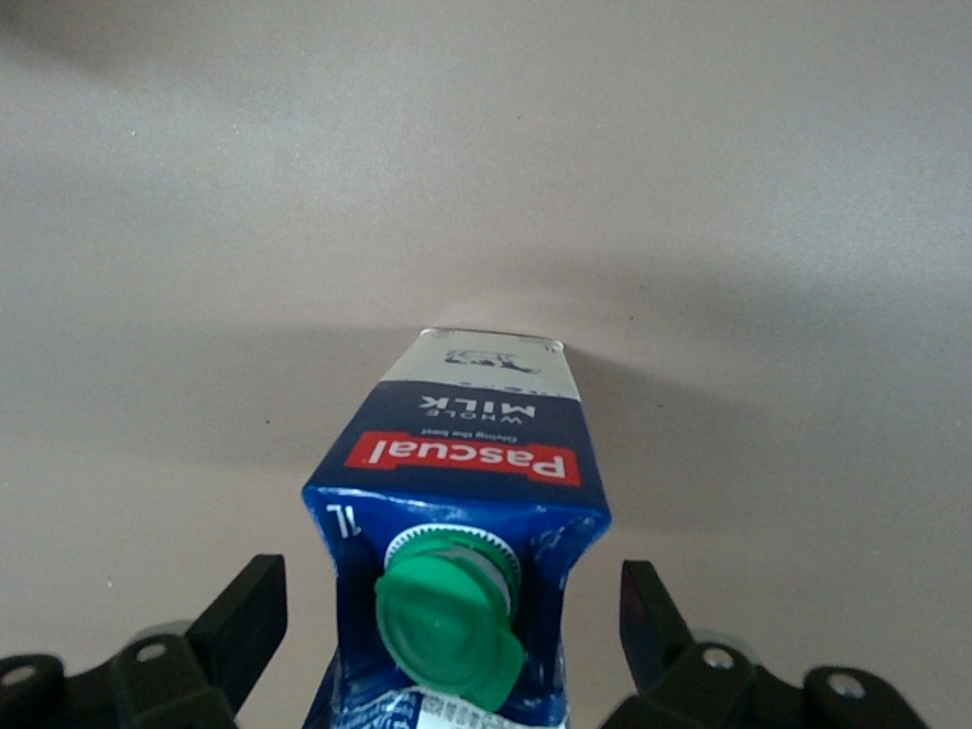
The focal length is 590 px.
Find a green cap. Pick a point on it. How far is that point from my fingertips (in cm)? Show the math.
Where the fingertips would meet: pixel (453, 593), depth ≈ 16.4 cm
Green cap: pixel (447, 588), depth ≈ 12.0 cm
Ahead = object depth − fingertip depth = 12.0 − 16.4 = -4.4 cm
Right of the fingertips ≈ 0.1 cm
Down from the fingertips ≈ -1.8 cm
Total distance = √(ahead² + right² + down²) = √((-4.4)² + 0.1² + (-1.8)²) = 4.8 cm
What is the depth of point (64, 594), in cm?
36.8
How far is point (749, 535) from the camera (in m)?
0.34
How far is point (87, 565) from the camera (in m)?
0.36
